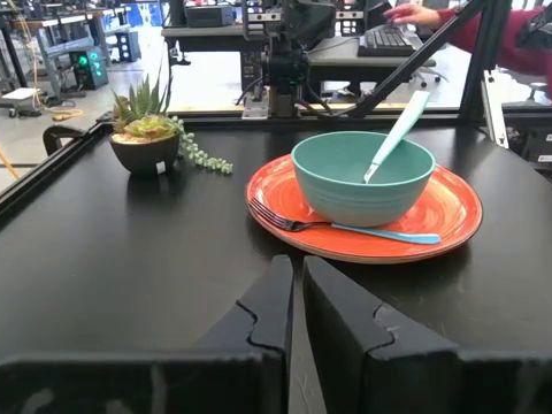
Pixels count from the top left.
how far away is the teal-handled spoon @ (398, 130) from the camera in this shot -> 0.450 meters
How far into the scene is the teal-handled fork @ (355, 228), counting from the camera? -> 0.406 meters
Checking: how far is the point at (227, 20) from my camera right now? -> 1.106 meters
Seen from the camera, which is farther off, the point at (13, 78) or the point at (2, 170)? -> the point at (13, 78)
